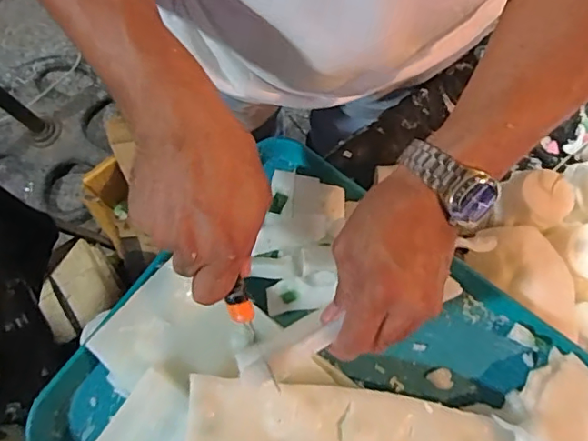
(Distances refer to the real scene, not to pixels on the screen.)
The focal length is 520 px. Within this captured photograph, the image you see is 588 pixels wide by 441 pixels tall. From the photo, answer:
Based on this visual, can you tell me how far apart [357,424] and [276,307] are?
11.1cm

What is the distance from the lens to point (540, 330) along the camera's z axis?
1.607 ft

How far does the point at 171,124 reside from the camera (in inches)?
12.28

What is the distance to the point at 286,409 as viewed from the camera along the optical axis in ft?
1.394

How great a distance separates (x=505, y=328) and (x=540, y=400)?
62 millimetres

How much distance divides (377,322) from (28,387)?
37.8 centimetres

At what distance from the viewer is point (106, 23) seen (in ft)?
0.998

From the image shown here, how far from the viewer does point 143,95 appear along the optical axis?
317 millimetres

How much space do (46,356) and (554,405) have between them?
1.542 ft

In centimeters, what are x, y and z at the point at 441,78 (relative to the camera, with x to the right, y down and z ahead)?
(18.8, -18.5, 66.1)

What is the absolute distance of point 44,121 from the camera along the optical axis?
4.271 feet

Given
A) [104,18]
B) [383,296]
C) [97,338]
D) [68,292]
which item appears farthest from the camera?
[68,292]

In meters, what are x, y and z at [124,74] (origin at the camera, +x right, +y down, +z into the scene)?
(-0.109, -0.094, 0.314)

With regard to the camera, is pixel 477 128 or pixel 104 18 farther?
pixel 477 128

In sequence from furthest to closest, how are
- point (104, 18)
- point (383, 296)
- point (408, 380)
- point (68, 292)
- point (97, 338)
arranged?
point (68, 292)
point (408, 380)
point (97, 338)
point (383, 296)
point (104, 18)

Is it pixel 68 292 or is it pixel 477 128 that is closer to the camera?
pixel 477 128

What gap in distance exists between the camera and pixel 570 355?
48.1 cm

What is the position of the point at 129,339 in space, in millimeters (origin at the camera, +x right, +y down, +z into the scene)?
(-139, 97, 443)

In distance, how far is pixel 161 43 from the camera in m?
0.306

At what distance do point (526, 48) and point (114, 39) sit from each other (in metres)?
0.273

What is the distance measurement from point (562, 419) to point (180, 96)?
39.4cm

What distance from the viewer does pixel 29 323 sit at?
1.758ft
